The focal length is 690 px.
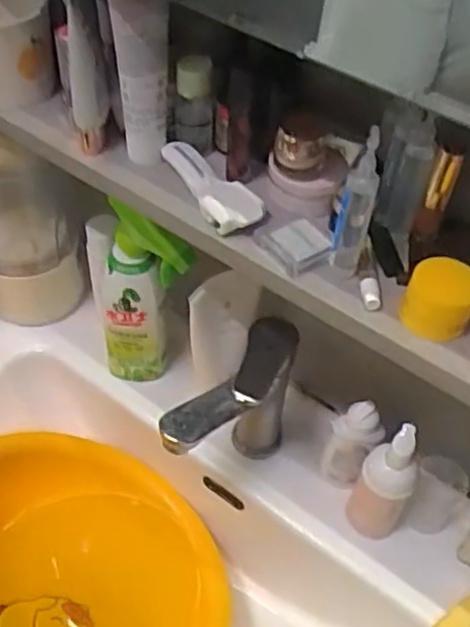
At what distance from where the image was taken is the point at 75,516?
0.745 m

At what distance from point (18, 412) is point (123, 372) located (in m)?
0.141

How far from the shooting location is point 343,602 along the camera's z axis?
2.352ft

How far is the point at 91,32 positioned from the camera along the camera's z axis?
450 mm

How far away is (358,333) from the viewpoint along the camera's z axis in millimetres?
437

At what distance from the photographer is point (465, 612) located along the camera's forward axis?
0.585m

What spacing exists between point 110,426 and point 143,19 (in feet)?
1.552

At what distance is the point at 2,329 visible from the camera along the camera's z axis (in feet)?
2.558

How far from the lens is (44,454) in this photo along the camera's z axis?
731 millimetres

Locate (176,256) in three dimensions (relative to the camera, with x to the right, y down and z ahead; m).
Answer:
(-0.051, -0.049, 0.599)

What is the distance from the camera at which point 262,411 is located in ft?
2.094

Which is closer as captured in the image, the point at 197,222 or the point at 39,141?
the point at 197,222

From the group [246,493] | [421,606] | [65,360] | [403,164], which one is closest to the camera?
[403,164]

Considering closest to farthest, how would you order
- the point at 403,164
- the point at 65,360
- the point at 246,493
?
the point at 403,164 → the point at 246,493 → the point at 65,360

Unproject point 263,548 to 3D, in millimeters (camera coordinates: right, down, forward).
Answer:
(32, 264, 767)

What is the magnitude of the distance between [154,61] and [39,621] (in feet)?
1.770

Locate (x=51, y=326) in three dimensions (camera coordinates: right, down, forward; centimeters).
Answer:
(-21.3, 1.5, 79.1)

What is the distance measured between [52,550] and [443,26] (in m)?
0.654

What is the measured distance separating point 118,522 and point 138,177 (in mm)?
414

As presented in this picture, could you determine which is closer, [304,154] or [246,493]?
[304,154]

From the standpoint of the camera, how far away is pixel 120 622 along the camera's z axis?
713 mm

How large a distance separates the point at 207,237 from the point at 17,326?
1.322 ft

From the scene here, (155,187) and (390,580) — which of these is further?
(390,580)
